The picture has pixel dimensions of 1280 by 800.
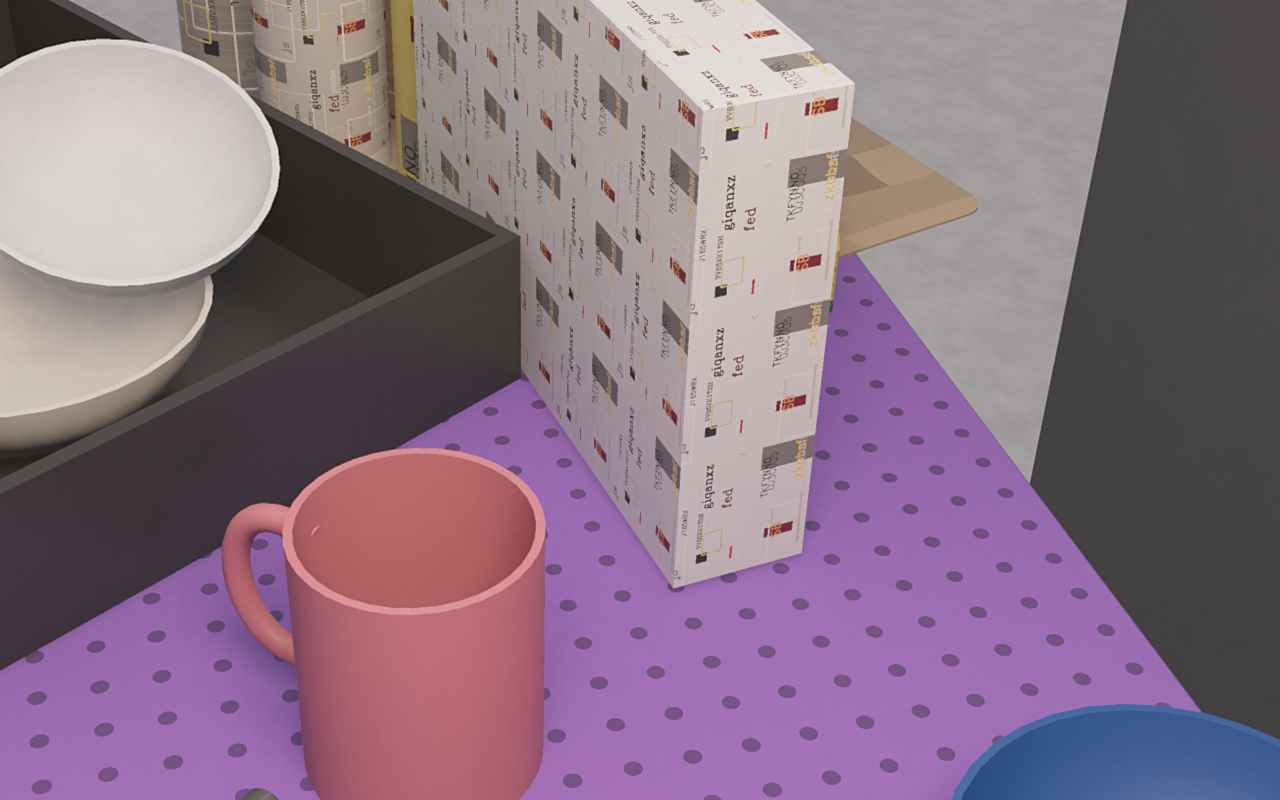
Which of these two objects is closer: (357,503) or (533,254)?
(357,503)

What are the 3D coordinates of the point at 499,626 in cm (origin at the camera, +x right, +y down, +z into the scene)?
(-4.4, 7.1, 58.4)

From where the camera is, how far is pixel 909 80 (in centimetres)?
323.1

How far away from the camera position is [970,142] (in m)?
3.049

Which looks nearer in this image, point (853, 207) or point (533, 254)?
point (533, 254)

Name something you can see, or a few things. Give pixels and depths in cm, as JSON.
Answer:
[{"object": "bowl", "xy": [128, 168], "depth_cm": 83.8}]

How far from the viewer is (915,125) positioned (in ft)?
10.142

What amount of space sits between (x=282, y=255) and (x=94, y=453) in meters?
0.265

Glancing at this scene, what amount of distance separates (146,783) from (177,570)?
11.0cm

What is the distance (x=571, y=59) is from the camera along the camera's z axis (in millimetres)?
708

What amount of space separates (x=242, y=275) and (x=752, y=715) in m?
0.369

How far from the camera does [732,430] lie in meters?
0.695

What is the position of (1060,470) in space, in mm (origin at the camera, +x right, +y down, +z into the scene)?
(307, 51, 1350)

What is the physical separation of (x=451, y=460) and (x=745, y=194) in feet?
0.445

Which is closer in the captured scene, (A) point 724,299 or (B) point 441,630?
(B) point 441,630

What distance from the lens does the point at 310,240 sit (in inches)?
35.60

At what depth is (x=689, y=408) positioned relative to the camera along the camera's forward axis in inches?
26.77

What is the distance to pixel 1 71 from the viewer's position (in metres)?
0.802
